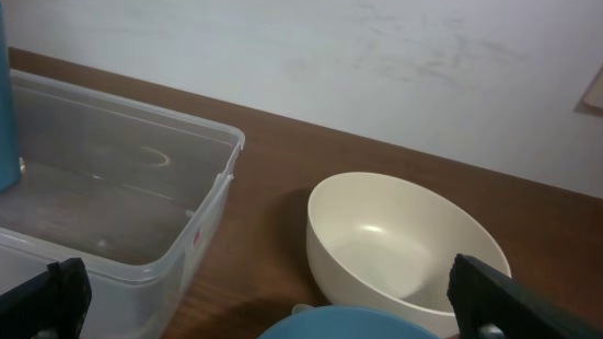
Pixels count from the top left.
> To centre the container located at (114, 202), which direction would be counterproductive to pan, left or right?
right
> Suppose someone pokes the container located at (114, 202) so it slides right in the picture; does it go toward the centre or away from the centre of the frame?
toward the centre
